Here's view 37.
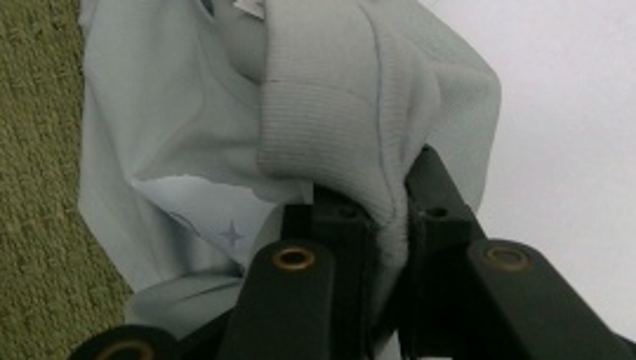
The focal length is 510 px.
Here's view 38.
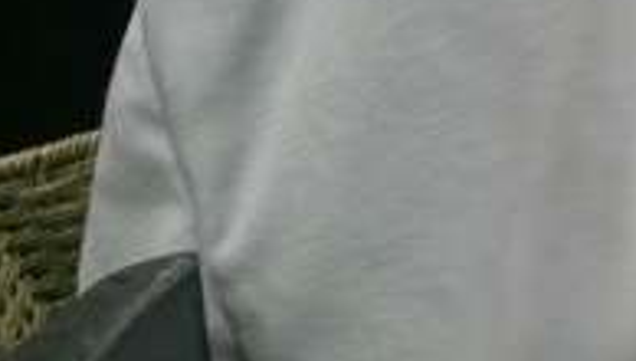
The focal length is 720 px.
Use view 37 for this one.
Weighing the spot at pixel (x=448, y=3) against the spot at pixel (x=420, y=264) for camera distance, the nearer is the spot at pixel (x=420, y=264).
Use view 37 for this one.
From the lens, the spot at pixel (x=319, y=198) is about 9.1 cm away.
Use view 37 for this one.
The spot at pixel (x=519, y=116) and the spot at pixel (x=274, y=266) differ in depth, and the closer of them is the spot at pixel (x=274, y=266).
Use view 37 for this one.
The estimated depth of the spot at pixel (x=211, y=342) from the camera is 7.0 cm.
